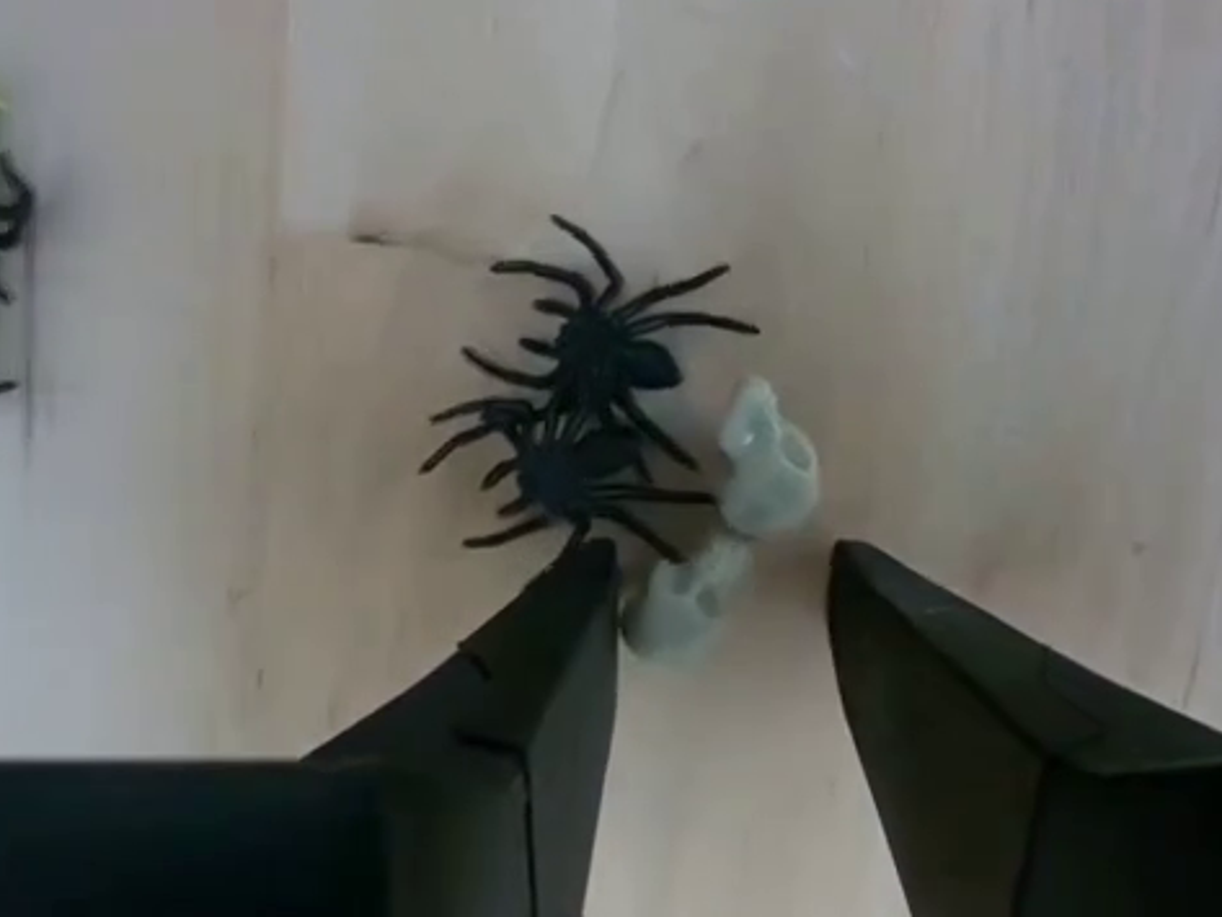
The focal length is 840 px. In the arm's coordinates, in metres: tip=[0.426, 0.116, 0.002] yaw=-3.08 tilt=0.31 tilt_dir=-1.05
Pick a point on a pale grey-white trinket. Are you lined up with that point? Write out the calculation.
Pale grey-white trinket: pixel (685, 603)
Going straight down, the gripper lands at: (745, 587)
Error right in the picture: about -0.008 m
Error up in the picture: about -0.002 m
Picture right, in the arm's axes = (cos(yaw), sin(yaw)) = (cos(-3.08), sin(-3.08)) = (-0.998, -0.062)
Picture up, in the arm's axes = (-sin(yaw), cos(yaw)) = (0.062, -0.998)
Move = error right * picture right + error up * picture up = -0.008 * (-0.998, -0.062) + (-0.002) * (0.062, -0.998) = (0.008, 0.002) m
Goal = tip + move = (0.426, 0.116) + (0.008, 0.002) = (0.434, 0.118) m
Length of the move = sqrt(0.008^2 + 0.002^2) = 0.008 m
Lined up (within 0.02 m)? 0.008 < 0.02, so yes
